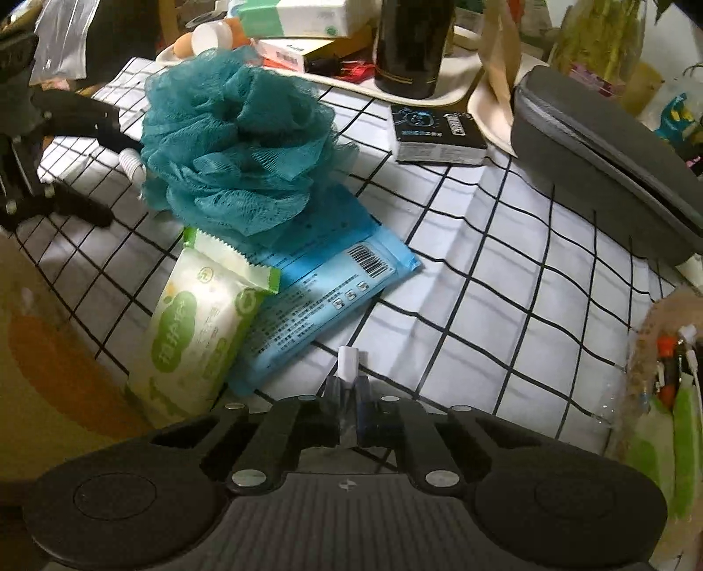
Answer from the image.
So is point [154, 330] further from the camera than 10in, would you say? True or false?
False
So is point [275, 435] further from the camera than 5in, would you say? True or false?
False
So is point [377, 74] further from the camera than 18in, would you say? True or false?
False
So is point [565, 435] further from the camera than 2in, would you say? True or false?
True
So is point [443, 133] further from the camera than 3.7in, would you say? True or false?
True
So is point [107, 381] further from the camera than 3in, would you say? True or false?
True
